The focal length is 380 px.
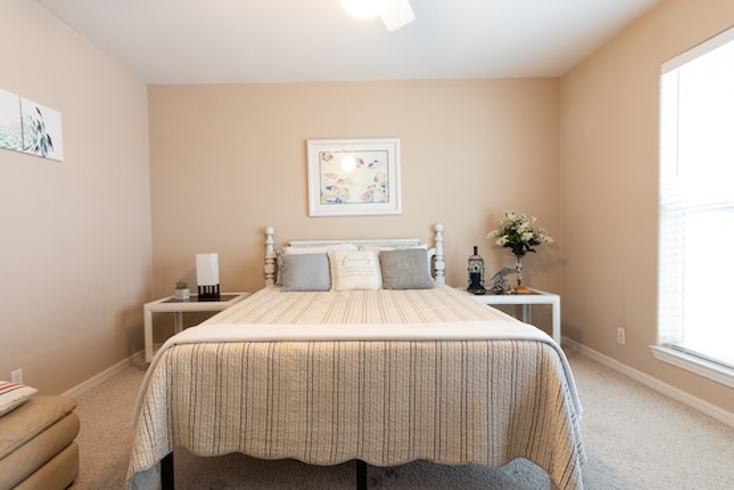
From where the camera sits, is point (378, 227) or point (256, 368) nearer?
point (256, 368)

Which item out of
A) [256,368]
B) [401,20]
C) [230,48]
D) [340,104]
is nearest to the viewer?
[256,368]

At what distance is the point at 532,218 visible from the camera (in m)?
3.41

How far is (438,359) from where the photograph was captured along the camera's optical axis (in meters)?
1.49

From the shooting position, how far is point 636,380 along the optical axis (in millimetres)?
2749

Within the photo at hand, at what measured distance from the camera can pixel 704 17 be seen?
2.20 meters

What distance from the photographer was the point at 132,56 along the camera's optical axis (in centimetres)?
295

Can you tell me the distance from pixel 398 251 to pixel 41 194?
2.49 metres

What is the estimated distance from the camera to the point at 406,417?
1.48 meters

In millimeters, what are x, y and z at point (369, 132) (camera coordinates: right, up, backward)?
(20, 1070, -3554)

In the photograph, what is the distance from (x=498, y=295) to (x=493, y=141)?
1.48 meters

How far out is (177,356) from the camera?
1.46m

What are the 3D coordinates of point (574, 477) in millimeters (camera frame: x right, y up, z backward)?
(723, -812, -1360)

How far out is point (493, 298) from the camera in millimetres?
3051

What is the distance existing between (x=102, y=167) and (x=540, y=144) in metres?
3.81

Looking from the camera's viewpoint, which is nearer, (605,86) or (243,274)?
(605,86)

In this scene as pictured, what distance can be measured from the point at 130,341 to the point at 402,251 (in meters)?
2.49

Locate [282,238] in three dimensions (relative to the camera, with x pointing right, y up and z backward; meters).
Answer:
(-0.82, 0.07, -3.59)

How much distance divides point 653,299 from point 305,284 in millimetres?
2436

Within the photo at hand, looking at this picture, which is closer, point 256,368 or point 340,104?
point 256,368

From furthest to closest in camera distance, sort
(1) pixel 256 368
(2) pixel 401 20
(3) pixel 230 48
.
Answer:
(3) pixel 230 48 > (2) pixel 401 20 > (1) pixel 256 368

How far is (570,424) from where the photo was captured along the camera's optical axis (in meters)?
1.40

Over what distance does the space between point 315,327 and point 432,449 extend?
0.66 metres
